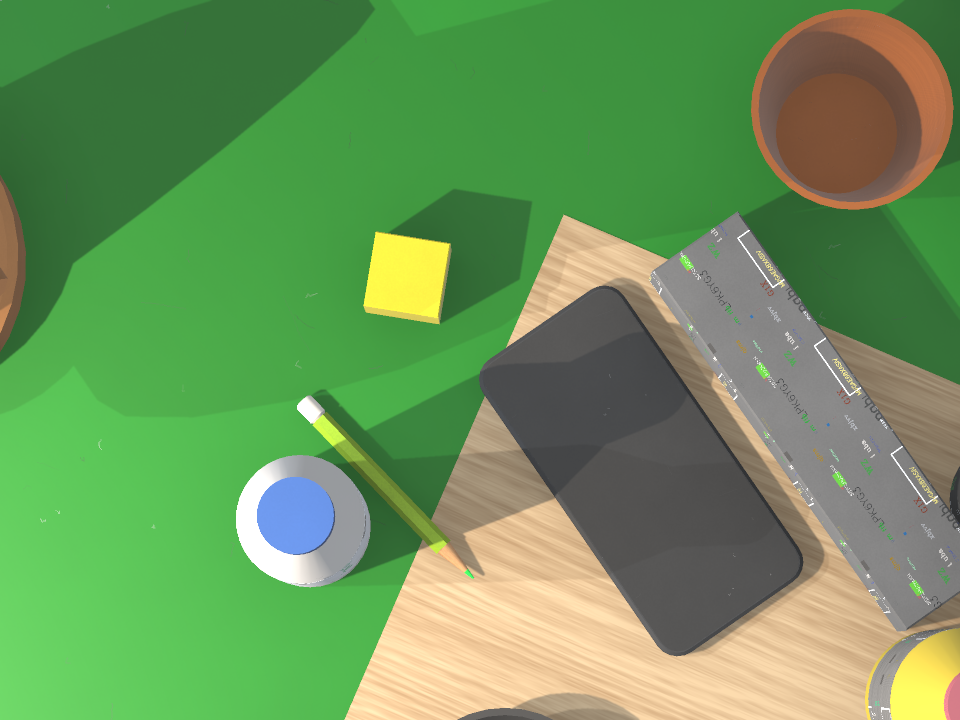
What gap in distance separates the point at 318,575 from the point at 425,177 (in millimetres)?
196

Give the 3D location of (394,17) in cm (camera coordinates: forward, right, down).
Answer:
(164.8, -3.6, -14.5)

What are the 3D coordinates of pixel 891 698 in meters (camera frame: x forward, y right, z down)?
(1.518, 0.160, 0.132)

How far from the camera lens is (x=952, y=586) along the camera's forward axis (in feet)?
5.22

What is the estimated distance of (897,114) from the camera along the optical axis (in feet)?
5.36

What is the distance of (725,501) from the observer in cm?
162.3

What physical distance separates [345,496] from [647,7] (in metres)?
0.26

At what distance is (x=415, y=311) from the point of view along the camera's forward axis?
1.61 meters

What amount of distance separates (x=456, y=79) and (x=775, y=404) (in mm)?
196

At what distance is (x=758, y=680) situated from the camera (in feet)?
5.33

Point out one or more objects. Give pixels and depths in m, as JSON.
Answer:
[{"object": "phone", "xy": [641, 470], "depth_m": 1.624}, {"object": "box", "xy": [815, 420], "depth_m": 1.597}]

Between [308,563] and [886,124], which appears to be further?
[886,124]

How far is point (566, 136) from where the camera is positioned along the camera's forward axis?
1644 millimetres

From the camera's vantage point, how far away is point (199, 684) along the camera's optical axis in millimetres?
1627

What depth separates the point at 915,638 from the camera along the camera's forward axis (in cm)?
156.6

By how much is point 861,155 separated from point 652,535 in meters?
0.18
